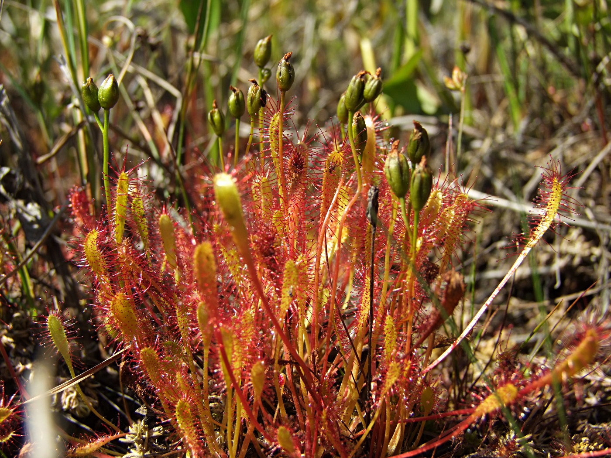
How far is the green seed capsule seen at (397, 171) from me, looking through this camera? Use mm. No need to be exact.
133
the depth at pixel (358, 252)? Use mm. No need to be exact.
155
Of pixel (104, 392) and pixel (114, 211), which is a longer way from the camera?
pixel (104, 392)
Find the distance between pixel (235, 300) and the camera. Use mm. No need to be exact.
151
